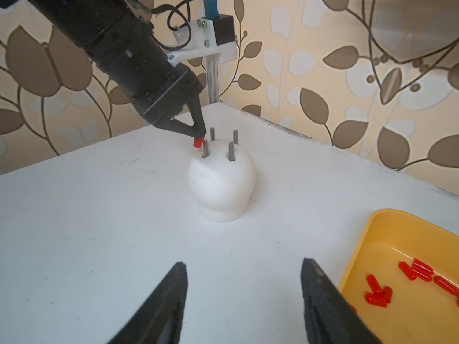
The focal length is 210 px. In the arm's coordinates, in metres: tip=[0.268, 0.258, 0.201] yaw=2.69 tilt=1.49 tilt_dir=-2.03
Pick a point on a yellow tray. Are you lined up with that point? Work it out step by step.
Yellow tray: at (423, 316)
Going straight down, the gripper lands: below the image
Error right in the image ≈ 0.223 m
Error up in the image ≈ 0.066 m
Image right, in the arm's axes = (cos(yaw), sin(yaw)) = (cos(2.69), sin(2.69)) = (-0.900, 0.436)
Image up, in the arm's axes = (-sin(yaw), cos(yaw)) = (-0.436, -0.900)
Move = error right * image right + error up * image up = 0.223 * (-0.900, 0.436) + 0.066 * (-0.436, -0.900) = (-0.229, 0.038) m
Goal = tip + move = (0.268, 0.258) + (-0.229, 0.038) = (0.039, 0.296) m
Distance to move = sqrt((-0.229)^2 + 0.038^2) = 0.232 m
Lined up (within 0.02 m)? 0.232 >= 0.02, so no
